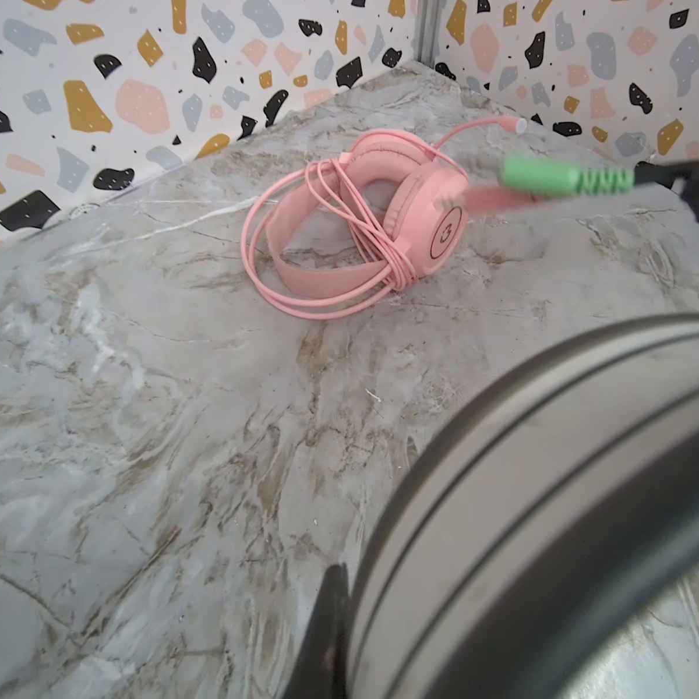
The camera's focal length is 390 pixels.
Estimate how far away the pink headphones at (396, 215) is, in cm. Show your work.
True size ≈ 15.0 cm
Edges: (356, 141), (428, 274)
Apparent size = √((428 − 356)² + (274 − 141)²) = 151 px
Depth = focal length × true size / apparent size = 390 × 15.0 / 151 = 38.7 cm
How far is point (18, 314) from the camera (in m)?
0.385
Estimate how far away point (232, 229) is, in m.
0.454
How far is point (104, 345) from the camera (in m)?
0.369
